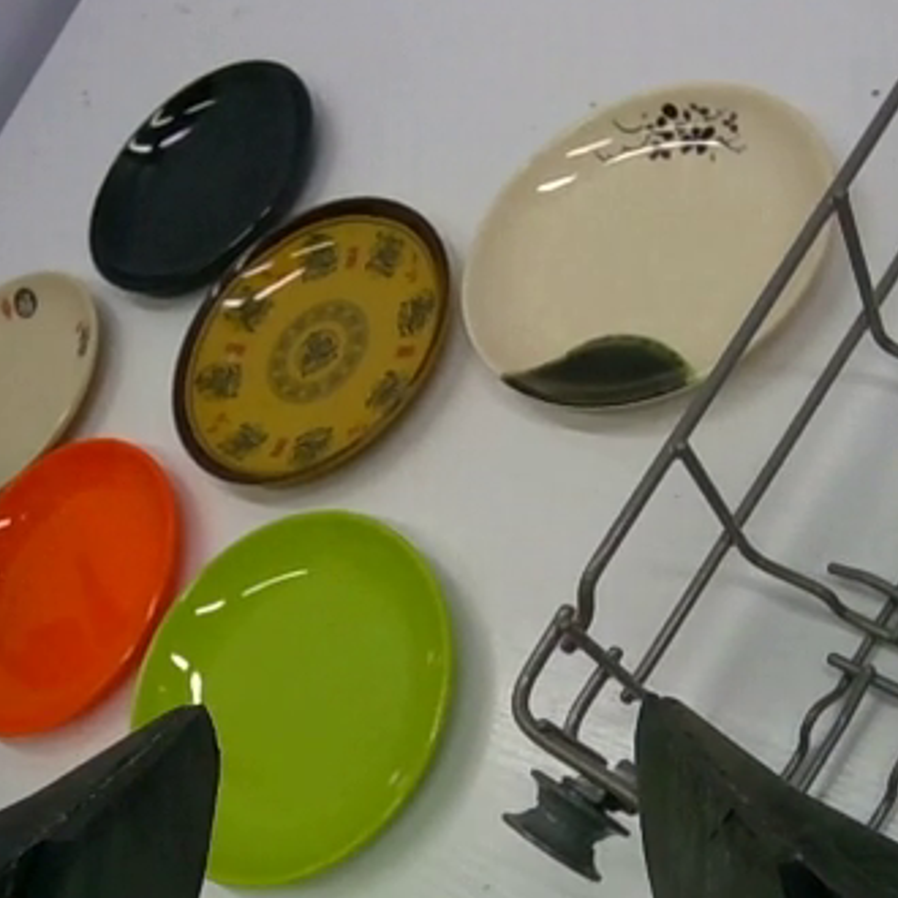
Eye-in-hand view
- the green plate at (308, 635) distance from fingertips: 29 centimeters
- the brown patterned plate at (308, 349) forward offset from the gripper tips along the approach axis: 32 centimeters
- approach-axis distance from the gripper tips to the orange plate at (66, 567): 26 centimeters
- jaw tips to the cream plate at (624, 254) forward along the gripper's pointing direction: 30 centimeters
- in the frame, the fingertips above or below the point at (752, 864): above
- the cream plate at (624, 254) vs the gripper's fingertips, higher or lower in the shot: higher
